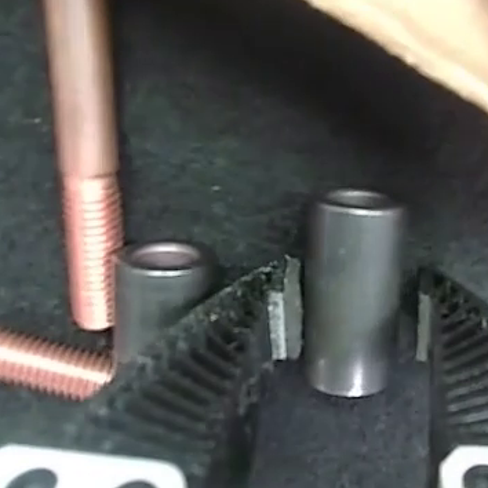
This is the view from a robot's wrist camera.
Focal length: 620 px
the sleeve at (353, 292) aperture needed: 0.7in
